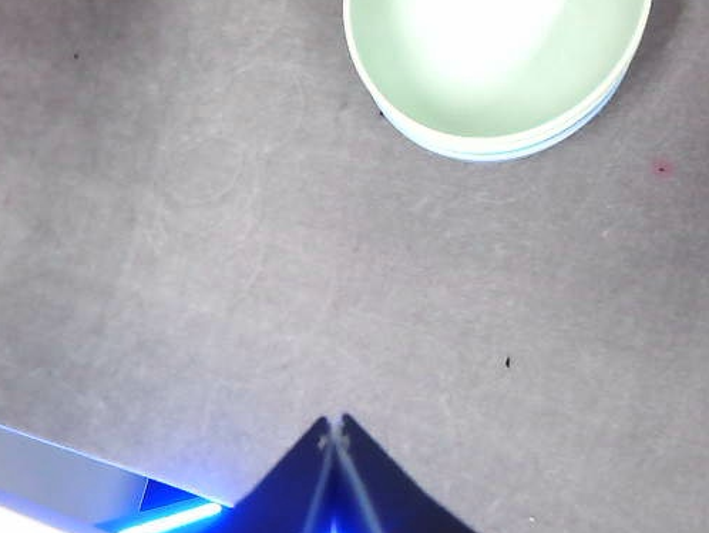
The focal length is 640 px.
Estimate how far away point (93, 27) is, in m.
0.44
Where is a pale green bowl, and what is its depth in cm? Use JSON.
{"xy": [484, 61], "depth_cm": 37.2}
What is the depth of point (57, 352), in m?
0.43
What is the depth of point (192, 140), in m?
0.41
